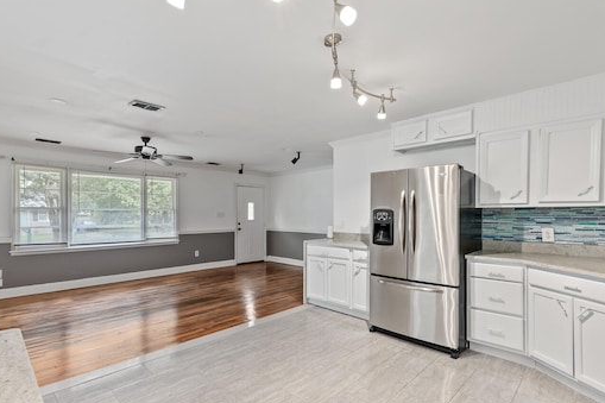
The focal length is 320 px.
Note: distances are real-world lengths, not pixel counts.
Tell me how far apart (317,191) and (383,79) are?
15.8 feet

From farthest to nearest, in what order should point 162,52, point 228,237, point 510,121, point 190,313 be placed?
point 228,237 → point 190,313 → point 510,121 → point 162,52

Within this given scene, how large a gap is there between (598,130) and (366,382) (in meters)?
2.70

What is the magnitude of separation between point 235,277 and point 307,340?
11.1 ft

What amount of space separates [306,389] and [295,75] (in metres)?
2.45

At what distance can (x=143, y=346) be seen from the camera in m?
3.02

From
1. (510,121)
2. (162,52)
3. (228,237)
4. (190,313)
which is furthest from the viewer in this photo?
(228,237)

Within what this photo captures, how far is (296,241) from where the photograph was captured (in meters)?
7.89

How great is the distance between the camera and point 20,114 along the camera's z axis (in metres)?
3.58

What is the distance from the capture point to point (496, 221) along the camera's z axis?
11.2 ft

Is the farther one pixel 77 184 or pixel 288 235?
pixel 288 235

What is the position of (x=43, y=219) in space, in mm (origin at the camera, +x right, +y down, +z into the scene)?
(-4175, 298, 5060)

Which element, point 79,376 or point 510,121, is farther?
point 510,121

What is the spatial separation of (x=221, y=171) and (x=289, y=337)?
5.12 meters

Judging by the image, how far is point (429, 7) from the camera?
6.18 feet

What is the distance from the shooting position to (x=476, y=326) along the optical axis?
2965 mm

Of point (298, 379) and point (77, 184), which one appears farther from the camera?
point (77, 184)

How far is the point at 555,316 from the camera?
2.47m

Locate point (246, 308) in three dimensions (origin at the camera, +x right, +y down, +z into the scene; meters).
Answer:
(-0.76, 1.46, 4.27)

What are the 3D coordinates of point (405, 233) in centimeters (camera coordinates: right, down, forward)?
(104, 33, 328)

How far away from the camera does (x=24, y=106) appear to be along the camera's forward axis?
10.9 ft

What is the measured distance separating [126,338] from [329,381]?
218 cm

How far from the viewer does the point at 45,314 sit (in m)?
3.93
